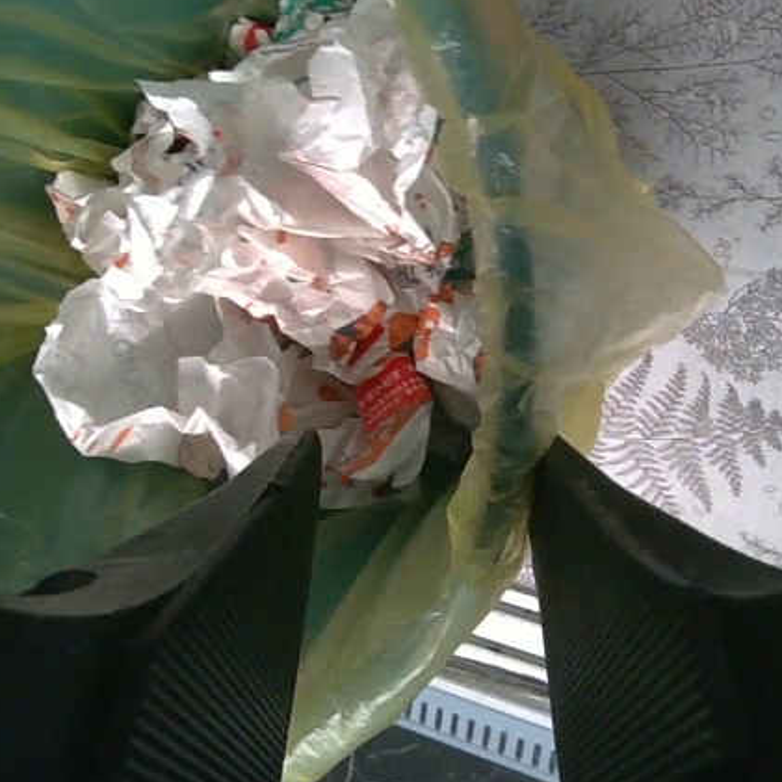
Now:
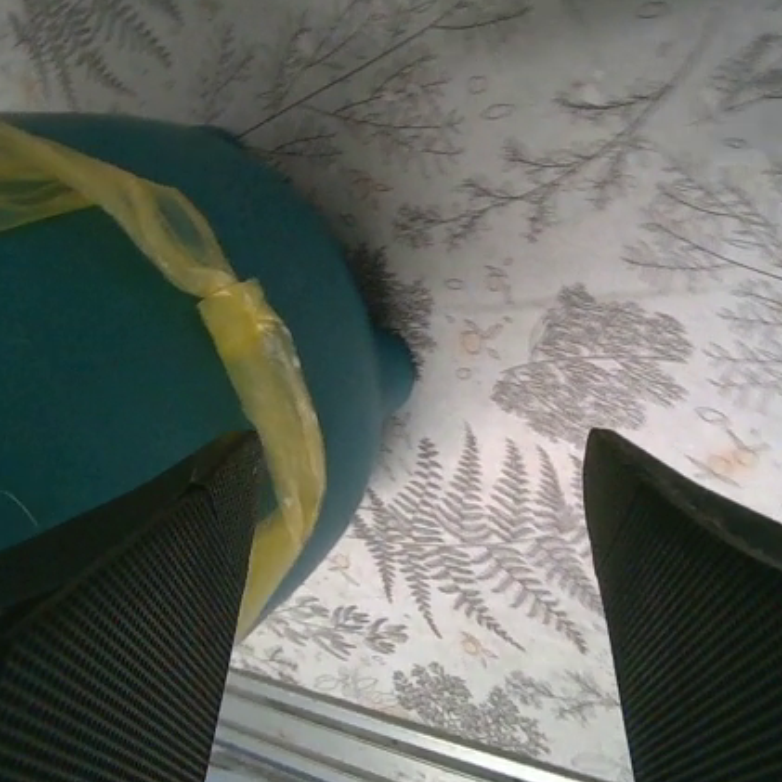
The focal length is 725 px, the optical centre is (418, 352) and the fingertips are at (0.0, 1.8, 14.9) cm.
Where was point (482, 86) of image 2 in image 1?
[770, 116]
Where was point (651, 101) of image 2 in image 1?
out of view
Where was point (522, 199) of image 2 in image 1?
[768, 200]
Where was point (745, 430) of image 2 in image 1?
out of view
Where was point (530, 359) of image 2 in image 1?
[725, 310]
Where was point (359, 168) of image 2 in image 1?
[640, 138]
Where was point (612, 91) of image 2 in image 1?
out of view
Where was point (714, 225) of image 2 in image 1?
out of view
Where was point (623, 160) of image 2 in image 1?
out of view
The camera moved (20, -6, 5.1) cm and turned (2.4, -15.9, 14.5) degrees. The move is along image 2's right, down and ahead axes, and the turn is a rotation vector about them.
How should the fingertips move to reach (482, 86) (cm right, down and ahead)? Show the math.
Match in image 1: (770, 116)
Lens distortion: small
Without the rotation = (770, 116) rotated by (-2.4, 15.9, -14.5) degrees = (967, -13)
Disparity in x = 967 - 482 = 485 px
Pixels from centre = 967 - 418 = 549 px
Depth = (focal length · move right - pixels from centre · move ahead) / disparity = (725 · 20 - 549 · 5.1) / 485 = (14500 - 2799.9) / 485 = 11700.1 / 485 = 24.1 cm
Right of the camera = (x - centre x) · depth / focal length = (482 - 418) · 24.1 / 725 = 2.1 cm
Down from the camera = (y - centre y) · depth / focal length = (86 - 352) · 24.1 / 725 = -8.8 cm
From the fingertips = (right, down, depth) - fingertips = (2.1, -8.8, 24.1) - (0.0, 1.8, 14.9) = (2.1, -10.6, 9.2) cm
Would the fingertips close on that exact spot? no
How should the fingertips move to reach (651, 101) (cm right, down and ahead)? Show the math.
Match in image 1: out of view, so can't triangulate
Depth ≈ 21.2 cm
Right of the camera = (x - centre x) · depth / focal length = (651 - 418) · 21.2 / 725 = 6.8 cm
Down from the camera = (y - centre y) · depth / focal length = (101 - 352) · 21.2 / 725 = -7.3 cm
From the fingertips = (right, down, depth) - fingertips = (6.8, -7.3, 21.2) - (0.0, 1.8, 14.9) = (6.8, -9.1, 6.3) cm
Would the fingertips close on that exact spot? no
